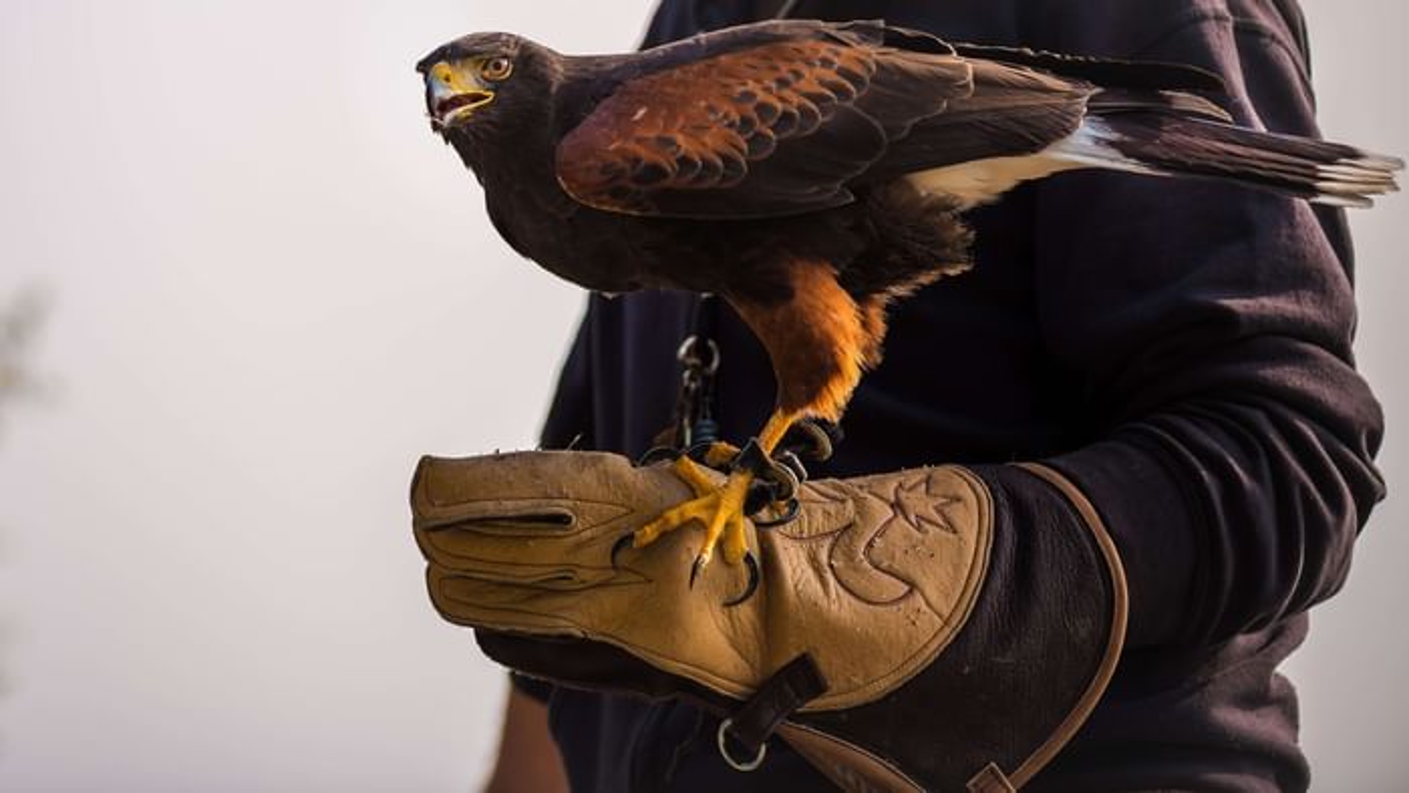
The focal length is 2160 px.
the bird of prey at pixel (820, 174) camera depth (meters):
1.081
